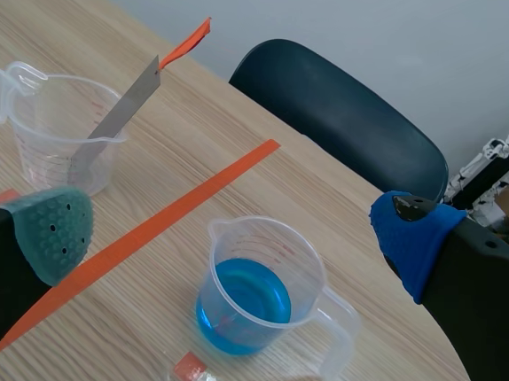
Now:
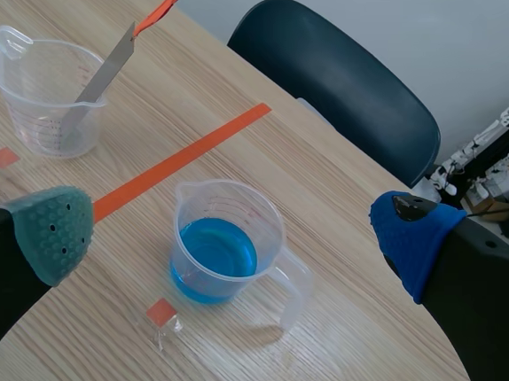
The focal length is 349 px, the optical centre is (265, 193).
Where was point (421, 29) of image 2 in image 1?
[404, 70]
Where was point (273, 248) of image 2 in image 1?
[312, 289]
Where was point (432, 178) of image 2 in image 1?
hidden
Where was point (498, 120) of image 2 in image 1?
[481, 153]
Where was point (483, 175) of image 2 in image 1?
[471, 207]
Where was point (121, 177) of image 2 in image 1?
[135, 218]
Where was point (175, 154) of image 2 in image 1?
[189, 192]
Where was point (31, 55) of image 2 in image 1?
[45, 91]
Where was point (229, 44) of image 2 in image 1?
[231, 82]
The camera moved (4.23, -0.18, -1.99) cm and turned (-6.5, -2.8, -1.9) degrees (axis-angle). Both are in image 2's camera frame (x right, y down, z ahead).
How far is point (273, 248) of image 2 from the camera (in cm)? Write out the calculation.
In image 1: (312, 289)
Lens distortion: small
With the camera's turn undone = (312, 289) rotated by (6.5, 2.8, 1.9) degrees = (326, 250)
Shift in x = 326 − 273 = 53 px
Pixels from centre = 326 − 265 = 61 px
Depth = (focal length × move right − pixels from centre × move ahead) / shift = (349 × 4.23 − 61 × (-1.99)) / 53 = (1476.27 − (-121.39)) / 53 = 1597.66 / 53 = 30.1 cm
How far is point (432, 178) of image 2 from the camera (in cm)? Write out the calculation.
In image 1: hidden, so can't triangulate
Estimated depth ≈ 172.5 cm
